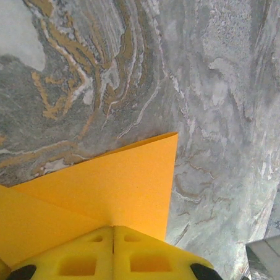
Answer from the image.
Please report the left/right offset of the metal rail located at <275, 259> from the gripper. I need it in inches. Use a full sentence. The left/right displacement of the metal rail located at <275, 259> relative to the tool tip is 3.4in right.
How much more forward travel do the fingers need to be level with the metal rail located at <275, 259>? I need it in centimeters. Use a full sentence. Projected onto the approach axis, the distance from the fingertips to the metal rail located at <275, 259> comes to 2.0cm.
